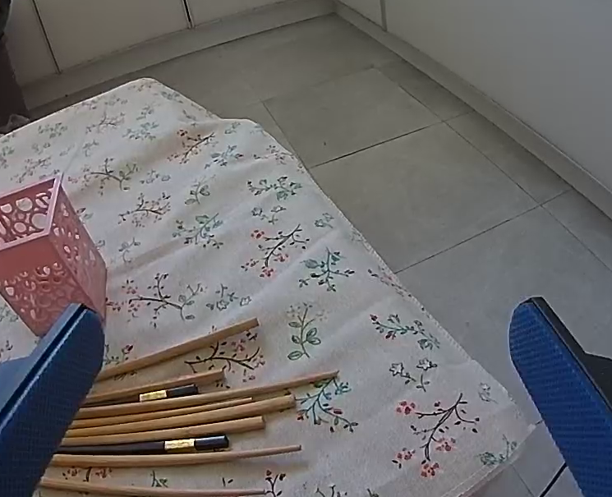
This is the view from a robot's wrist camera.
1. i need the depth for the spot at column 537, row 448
roughly 51.1 cm
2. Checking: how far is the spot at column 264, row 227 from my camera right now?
roughly 44.3 cm
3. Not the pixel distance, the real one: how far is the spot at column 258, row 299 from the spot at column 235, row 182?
roughly 15.2 cm
